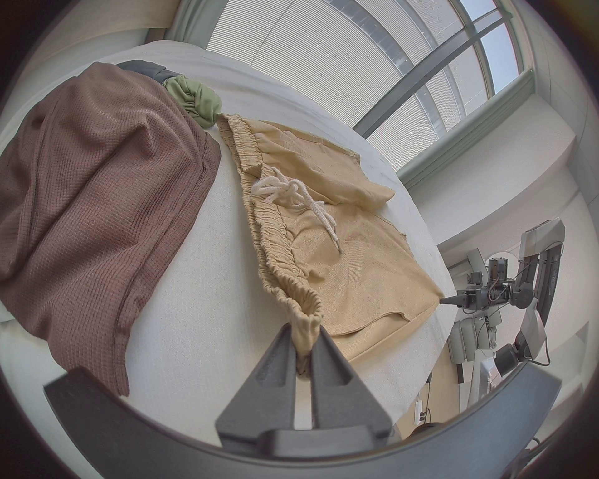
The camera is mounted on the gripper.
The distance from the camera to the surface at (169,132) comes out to 11 cm.
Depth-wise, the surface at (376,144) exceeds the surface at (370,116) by 20 cm.
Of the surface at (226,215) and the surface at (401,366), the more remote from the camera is the surface at (401,366).
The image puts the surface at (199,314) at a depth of 10 cm.
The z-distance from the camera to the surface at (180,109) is 15 cm.
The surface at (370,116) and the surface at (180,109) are 154 cm apart.
